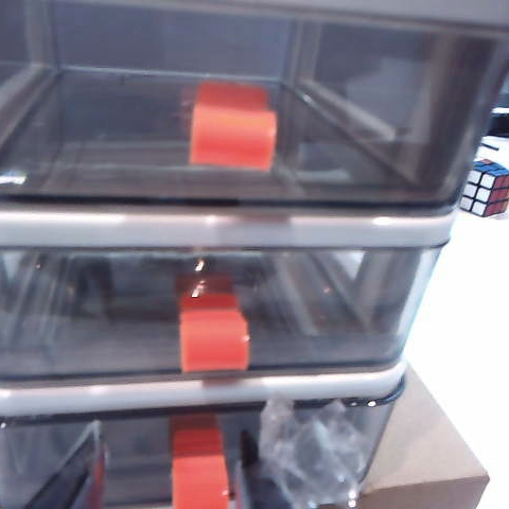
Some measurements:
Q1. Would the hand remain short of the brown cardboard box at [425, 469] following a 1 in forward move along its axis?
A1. Yes

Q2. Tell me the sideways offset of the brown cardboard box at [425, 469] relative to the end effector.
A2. It comes to 8.7 cm to the right.

